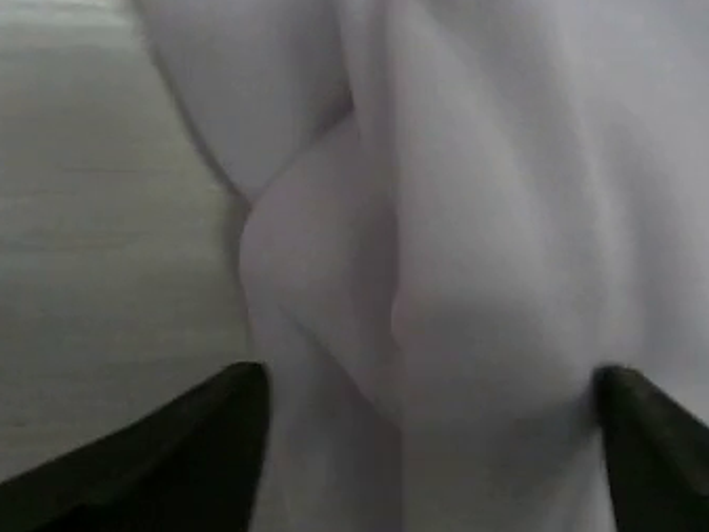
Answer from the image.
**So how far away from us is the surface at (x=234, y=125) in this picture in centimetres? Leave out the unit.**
14.4

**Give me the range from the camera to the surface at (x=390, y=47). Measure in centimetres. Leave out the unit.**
12.3

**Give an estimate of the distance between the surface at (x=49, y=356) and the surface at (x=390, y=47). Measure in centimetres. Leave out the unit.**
8.0

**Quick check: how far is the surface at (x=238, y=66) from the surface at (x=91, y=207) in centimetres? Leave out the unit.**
3.4

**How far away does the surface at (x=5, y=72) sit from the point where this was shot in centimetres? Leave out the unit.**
13.7

